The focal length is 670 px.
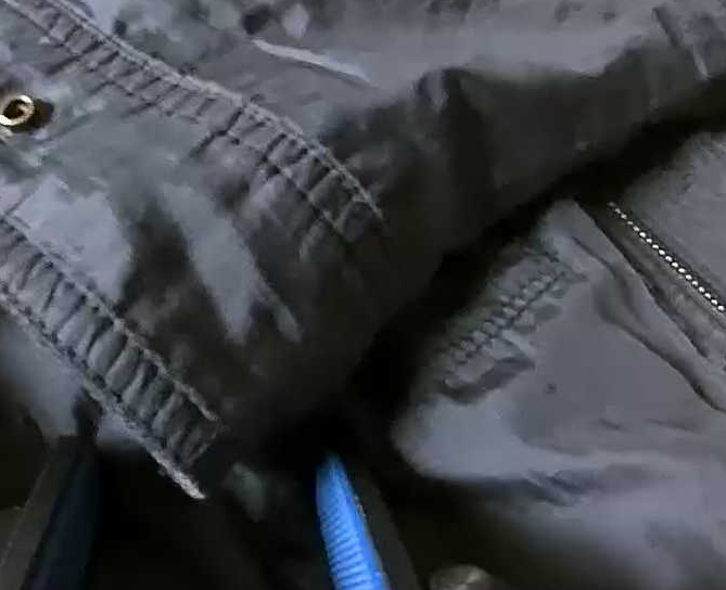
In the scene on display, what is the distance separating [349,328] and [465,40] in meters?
0.07

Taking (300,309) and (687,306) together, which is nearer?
(300,309)

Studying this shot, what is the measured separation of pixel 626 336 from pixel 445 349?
0.121ft

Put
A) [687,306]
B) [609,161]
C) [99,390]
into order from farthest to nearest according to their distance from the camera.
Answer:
[609,161], [687,306], [99,390]

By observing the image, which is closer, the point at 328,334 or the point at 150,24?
the point at 328,334

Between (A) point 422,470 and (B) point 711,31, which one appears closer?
(A) point 422,470

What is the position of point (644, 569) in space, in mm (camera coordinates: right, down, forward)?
(48, 43, 97)

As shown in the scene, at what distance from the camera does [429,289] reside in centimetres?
13.0

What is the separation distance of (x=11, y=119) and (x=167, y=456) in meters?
0.07

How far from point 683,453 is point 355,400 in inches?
2.39

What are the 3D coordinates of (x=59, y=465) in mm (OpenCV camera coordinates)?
(-46, 27, 94)

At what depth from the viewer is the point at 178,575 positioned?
10.3 cm

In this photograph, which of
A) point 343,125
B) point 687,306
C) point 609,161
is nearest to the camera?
point 343,125

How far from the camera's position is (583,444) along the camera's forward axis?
0.356 ft

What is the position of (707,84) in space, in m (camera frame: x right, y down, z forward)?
(0.098, -0.056, 0.163)

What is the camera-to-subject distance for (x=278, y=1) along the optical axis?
13.1 centimetres

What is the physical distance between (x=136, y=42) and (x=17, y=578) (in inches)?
3.87

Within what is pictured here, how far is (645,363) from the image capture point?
121 mm

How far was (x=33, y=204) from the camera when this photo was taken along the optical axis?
9.4 cm

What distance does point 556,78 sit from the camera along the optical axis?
0.13 m

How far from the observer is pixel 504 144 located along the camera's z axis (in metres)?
0.13

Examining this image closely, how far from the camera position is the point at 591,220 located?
148 mm

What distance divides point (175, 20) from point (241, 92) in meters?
0.03
